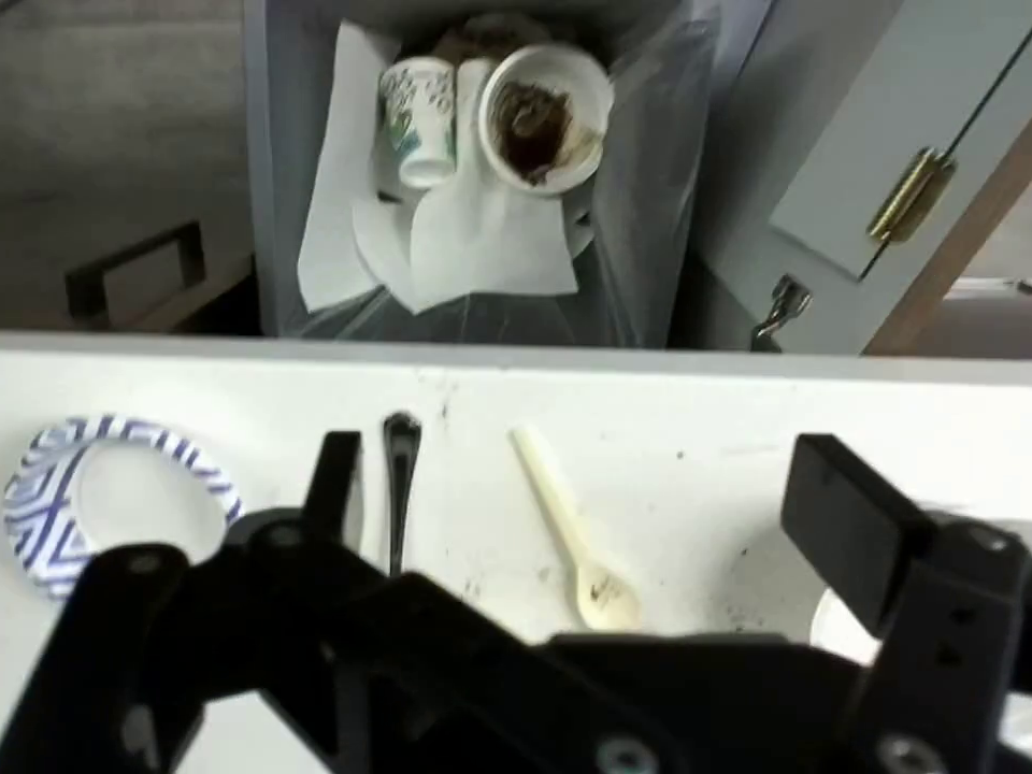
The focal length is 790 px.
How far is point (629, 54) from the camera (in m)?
0.75
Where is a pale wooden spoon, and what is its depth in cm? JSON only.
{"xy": [606, 600], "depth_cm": 47.4}
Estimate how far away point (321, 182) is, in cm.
79.9
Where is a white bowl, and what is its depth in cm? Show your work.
Location: (549, 66)
Edge pixels: (528, 191), (558, 44)
Span in pixels = sqrt((558 - 528)**2 + (191 - 44)**2) = 150 px
Real span ~ 15.6 cm
Depth = focal length * real span / span in pixels = 790 * 15.6 / 150 = 82.2 cm
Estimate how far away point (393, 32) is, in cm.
83.6
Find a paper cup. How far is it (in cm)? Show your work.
Location: (420, 79)
Edge pixels: (416, 57), (418, 188)
Span in pixels = sqrt((418 - 416)**2 + (188 - 57)**2) = 131 px
Real span ~ 13.7 cm
Depth = focal length * real span / span in pixels = 790 * 13.7 / 131 = 82.6 cm
